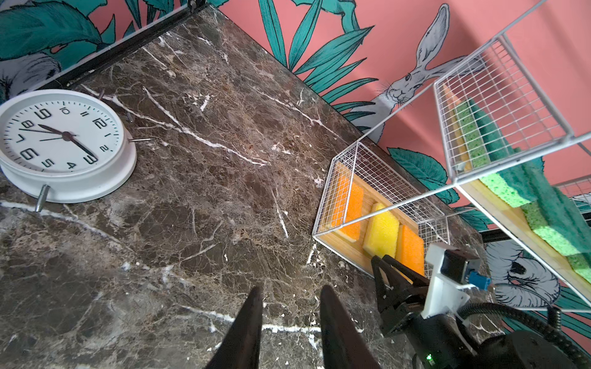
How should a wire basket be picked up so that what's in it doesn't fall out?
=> Grip it firmly by its frame and keep it level while lifting.
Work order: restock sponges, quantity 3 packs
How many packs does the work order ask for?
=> The work order asks for 3 packs.
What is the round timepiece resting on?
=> The clock is on the dark marble-patterned surface.
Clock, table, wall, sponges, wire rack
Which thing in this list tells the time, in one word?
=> Clock
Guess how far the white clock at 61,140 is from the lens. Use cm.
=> I'd estimate 22.1 cm.
